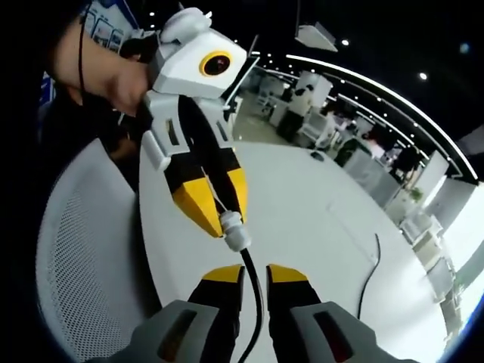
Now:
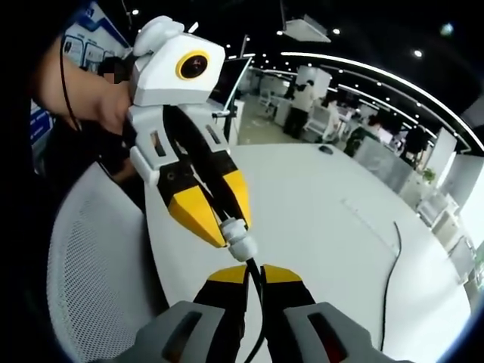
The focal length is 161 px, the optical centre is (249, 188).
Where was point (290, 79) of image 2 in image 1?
[290, 82]
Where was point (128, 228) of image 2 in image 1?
[120, 210]
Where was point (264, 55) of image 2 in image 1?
[269, 55]
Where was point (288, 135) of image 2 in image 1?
[281, 137]
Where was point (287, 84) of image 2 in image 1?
[287, 86]
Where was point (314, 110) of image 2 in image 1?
[311, 116]
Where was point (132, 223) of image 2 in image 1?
[124, 206]
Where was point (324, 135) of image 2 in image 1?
[317, 142]
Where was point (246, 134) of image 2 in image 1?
[240, 131]
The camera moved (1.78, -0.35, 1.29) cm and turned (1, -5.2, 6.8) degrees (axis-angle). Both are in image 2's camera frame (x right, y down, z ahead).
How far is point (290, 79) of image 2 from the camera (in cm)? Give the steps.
Same point in image 1: (290, 82)
Lens distortion: too large to triangulate
Estimated depth: about 428.6 cm
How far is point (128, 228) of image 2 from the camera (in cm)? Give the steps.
Same point in image 1: (120, 210)
Lens distortion: too large to triangulate
Estimated depth: about 24.9 cm
